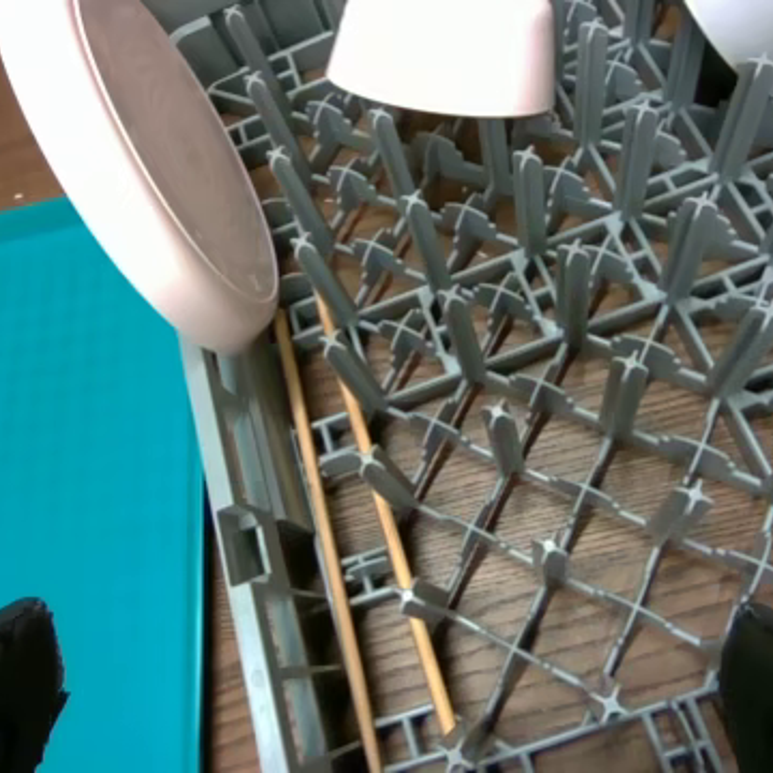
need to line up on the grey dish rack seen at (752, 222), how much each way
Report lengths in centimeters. You'd go 17.9 cm right and 0.2 cm up.
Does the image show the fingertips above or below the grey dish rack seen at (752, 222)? In the image, the fingertips are below the grey dish rack seen at (752, 222).
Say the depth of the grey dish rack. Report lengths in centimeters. 34.2 cm.
